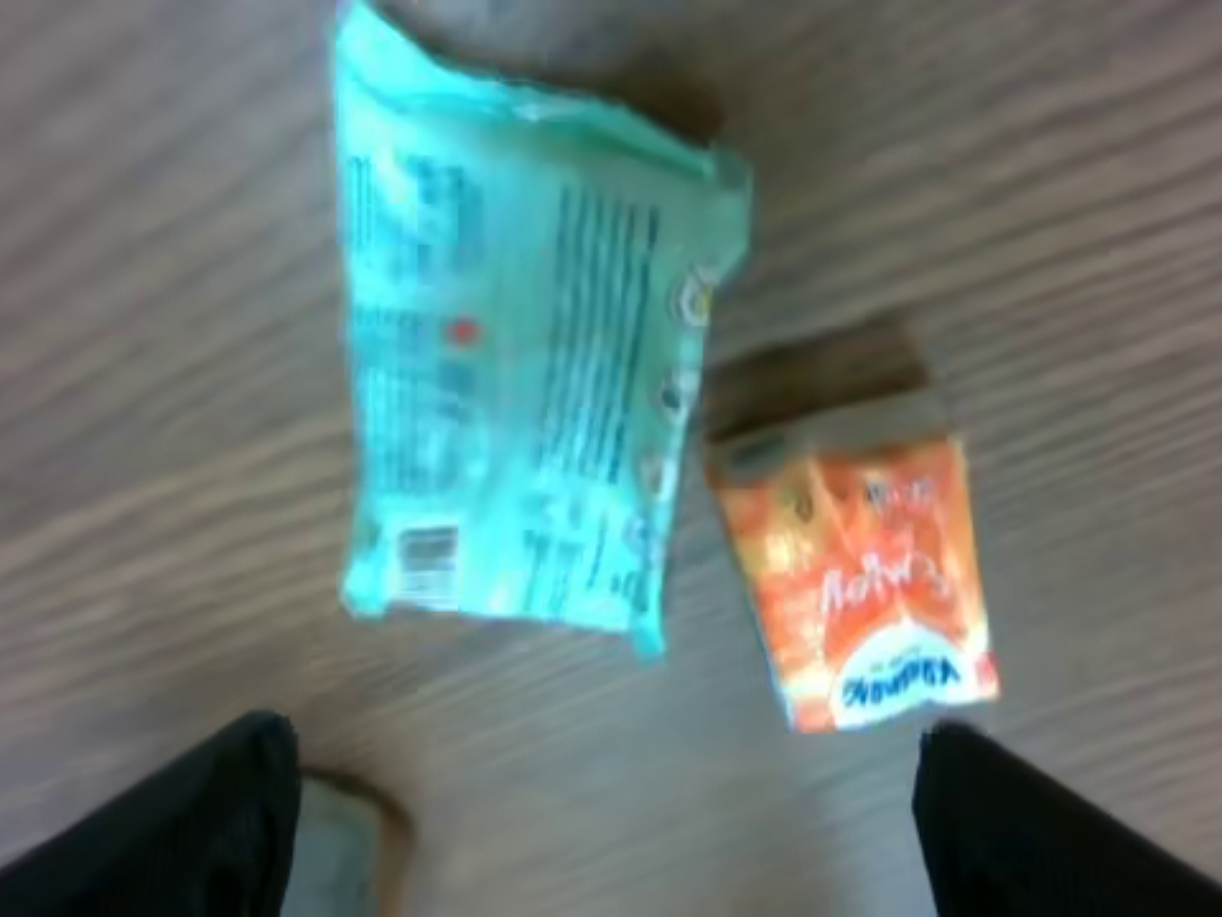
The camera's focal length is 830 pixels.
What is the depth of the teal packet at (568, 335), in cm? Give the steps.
Actual span ≈ 6.6 cm
Opposite edges: (348, 306), (704, 353)
Apparent span = √((704 - 348)² + (353 - 306)²) = 359 px
Distance = focal length × actual span / apparent span = 830 × 6.6 / 359 = 15.3 cm
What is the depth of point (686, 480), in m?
0.194
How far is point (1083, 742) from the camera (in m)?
0.236
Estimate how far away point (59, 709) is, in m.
0.227
